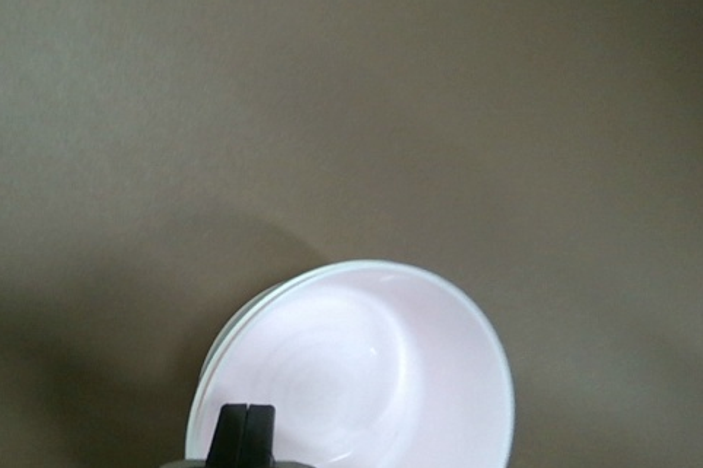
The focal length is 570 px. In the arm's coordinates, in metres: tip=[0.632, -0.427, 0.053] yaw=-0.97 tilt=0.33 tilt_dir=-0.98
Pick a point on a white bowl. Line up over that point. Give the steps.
White bowl: at (379, 365)
Going straight down, the gripper lands at: (211, 380)
Gap right in the picture ≈ 0.070 m
Gap up in the picture ≈ -0.003 m
Picture right, in the arm's axes = (cos(yaw), sin(yaw)) = (cos(-0.97), sin(-0.97)) = (0.565, -0.825)
Picture up, in the arm's axes = (-sin(yaw), cos(yaw)) = (0.825, 0.565)
Move = gap right × picture right + gap up × picture up = 0.070 × (0.565, -0.825) + (-0.003) × (0.825, 0.565) = (0.037, -0.059) m
Goal = tip + move = (0.632, -0.427) + (0.037, -0.059) = (0.669, -0.486) m
Distance to move = √(0.037² + (-0.059)²) = 0.070 m
Lined up before the move (within 0.02 m)? 0.070 ≥ 0.02, so no
